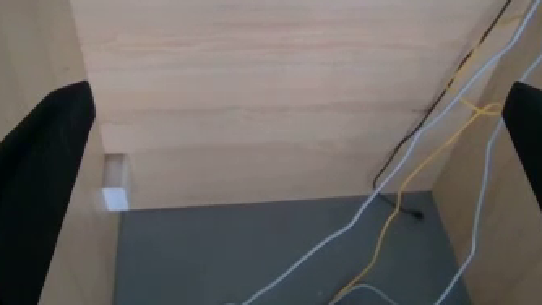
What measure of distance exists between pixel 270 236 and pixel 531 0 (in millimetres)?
688

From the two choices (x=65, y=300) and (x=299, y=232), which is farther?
(x=299, y=232)

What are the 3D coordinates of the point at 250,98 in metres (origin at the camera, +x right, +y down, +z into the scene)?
(-0.035, -0.096, 0.978)

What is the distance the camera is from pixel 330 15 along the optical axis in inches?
33.69

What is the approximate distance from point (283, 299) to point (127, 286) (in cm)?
31.6

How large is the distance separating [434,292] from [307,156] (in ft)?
1.28

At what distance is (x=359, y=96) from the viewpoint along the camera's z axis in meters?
1.02

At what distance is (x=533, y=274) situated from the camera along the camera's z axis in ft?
3.16

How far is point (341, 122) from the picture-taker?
106.6 cm

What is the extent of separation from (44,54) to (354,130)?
63.2cm

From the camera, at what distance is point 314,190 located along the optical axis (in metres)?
1.24

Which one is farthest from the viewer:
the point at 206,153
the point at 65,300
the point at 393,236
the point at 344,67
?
the point at 393,236

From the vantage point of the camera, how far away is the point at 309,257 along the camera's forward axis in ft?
3.88

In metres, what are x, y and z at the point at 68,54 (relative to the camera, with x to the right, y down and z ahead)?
(-0.283, -0.137, 0.758)

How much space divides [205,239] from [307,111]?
1.228ft

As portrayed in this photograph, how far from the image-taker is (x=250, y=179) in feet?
3.85

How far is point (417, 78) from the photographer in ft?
3.27

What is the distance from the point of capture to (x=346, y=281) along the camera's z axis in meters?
1.16

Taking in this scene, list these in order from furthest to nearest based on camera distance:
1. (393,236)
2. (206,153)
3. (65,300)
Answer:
(393,236) → (206,153) → (65,300)

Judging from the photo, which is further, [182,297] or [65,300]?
[182,297]

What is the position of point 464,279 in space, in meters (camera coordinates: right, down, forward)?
(0.414, 0.271, 1.181)

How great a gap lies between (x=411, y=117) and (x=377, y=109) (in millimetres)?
84

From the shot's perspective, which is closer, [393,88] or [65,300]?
[65,300]
